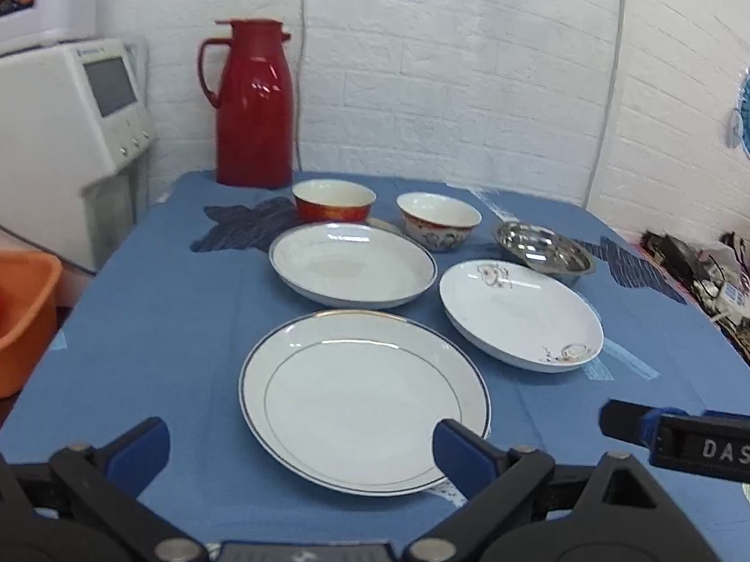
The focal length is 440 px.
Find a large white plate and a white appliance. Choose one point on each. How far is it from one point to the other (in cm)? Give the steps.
Large white plate: at (344, 394), depth ≈ 31.7 cm
White appliance: at (32, 136), depth ≈ 51.0 cm
Difference in the image plane ≈ 54.7 cm
Depth difference = 51.0 - 31.7 = 19.3 cm
Straight-line distance = √(difference in the image plane² + depth difference²) = √(54.7² + 19.3²) = 58.0 cm
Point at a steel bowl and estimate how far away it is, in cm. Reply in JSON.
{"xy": [548, 252], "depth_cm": 51.5}
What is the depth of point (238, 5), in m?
0.617
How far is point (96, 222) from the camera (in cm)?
64.8
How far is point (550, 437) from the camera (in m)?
0.296
